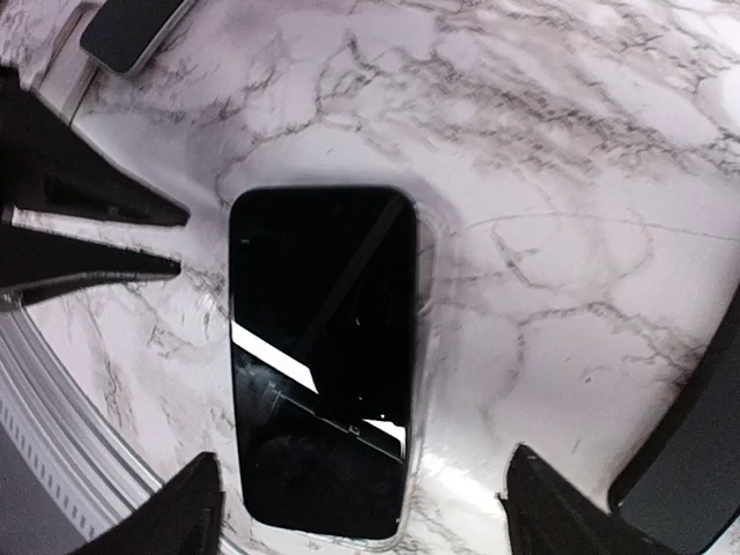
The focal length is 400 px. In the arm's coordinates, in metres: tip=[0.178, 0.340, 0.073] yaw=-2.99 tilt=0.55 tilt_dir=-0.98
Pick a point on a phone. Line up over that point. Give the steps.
Phone: at (127, 29)
Spot straight below the gripper: (396, 421)
Error right in the picture ~ -0.158 m
Error up in the picture ~ 0.208 m
Picture right, in the arm's axes = (cos(yaw), sin(yaw)) = (cos(-2.99), sin(-2.99)) = (-0.989, -0.151)
Picture up, in the arm's axes = (-sin(yaw), cos(yaw)) = (0.151, -0.989)
Move = error right * picture right + error up * picture up = -0.158 * (-0.989, -0.151) + 0.208 * (0.151, -0.989) = (0.188, -0.182) m
Goal = tip + move = (0.178, 0.340) + (0.188, -0.182) = (0.366, 0.158) m
Length of the move = sqrt(0.188**2 + (-0.182)**2) = 0.262 m
Lined up before moving (within 0.02 m)? 0.262 >= 0.02, so no
